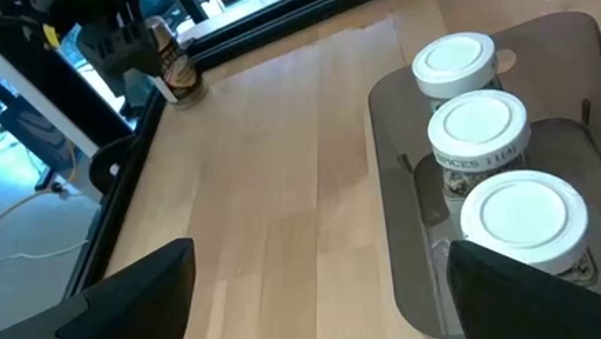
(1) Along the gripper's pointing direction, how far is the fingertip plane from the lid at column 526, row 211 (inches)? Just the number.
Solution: 2.5
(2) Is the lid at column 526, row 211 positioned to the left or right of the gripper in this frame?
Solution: right
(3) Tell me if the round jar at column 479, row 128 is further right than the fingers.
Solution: yep
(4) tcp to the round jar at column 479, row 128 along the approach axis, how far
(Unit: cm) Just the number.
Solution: 11.1
